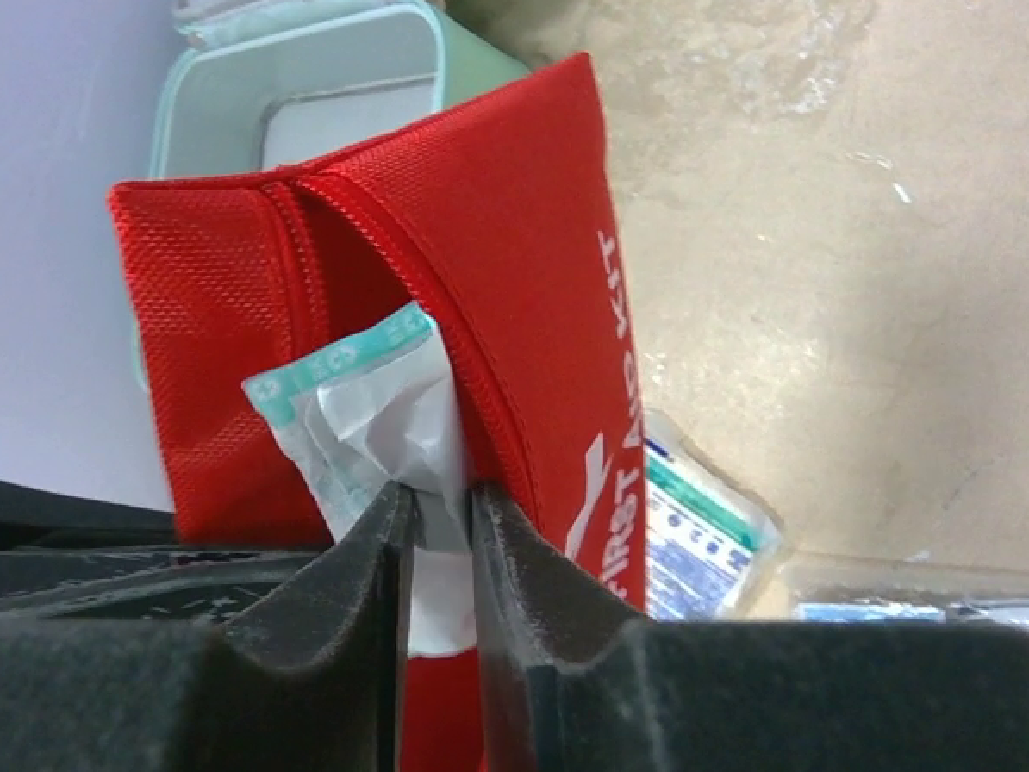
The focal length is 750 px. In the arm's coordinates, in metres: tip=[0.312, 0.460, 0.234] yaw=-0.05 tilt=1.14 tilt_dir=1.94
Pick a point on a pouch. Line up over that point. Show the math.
Pouch: pixel (507, 233)
Going straight down, the gripper lands at: (790, 484)
Gap right in the image ≈ 0.017 m (as if seen from straight overhead; perspective puts the point's pixel left of the landing spot)
Gap up in the image ≈ 0.050 m
Image right, in the arm's axes = (cos(yaw), sin(yaw)) = (cos(-0.05), sin(-0.05)) = (0.999, -0.050)
Image up, in the arm's axes = (-sin(yaw), cos(yaw)) = (0.050, 0.999)
Move = gap right × image right + gap up × image up = 0.017 × (0.999, -0.050) + 0.050 × (0.050, 0.999) = (0.019, 0.049) m
Goal = tip + move = (0.312, 0.460) + (0.019, 0.049) = (0.331, 0.509) m
Distance to move = √(0.019² + 0.049²) = 0.053 m
Lined up to begin with (within 0.02 m)? 0.053 ≥ 0.02, so no
